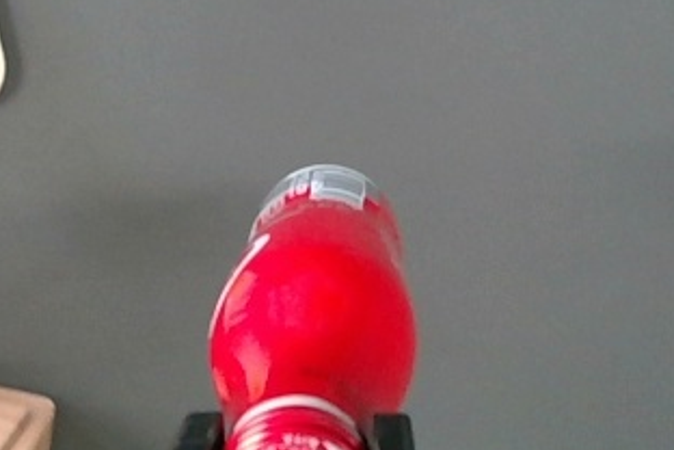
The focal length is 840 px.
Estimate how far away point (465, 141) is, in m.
0.610
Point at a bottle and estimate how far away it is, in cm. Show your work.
Position in the image: (312, 334)
Opposite edges: (214, 384), (407, 384)
Apparent span = 407 - 214 = 193 px
Actual span ≈ 4.2 cm
Depth = focal length × actual span / apparent span = 840 × 4.2 / 193 = 18.3 cm
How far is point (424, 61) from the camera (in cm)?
59.2
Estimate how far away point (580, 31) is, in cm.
58.7
